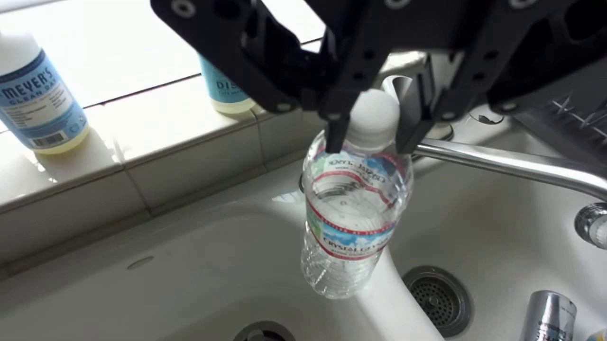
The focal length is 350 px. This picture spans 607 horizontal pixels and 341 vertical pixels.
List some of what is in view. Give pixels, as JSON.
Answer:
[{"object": "faucet spout", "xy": [522, 163]}]

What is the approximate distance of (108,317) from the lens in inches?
15.10
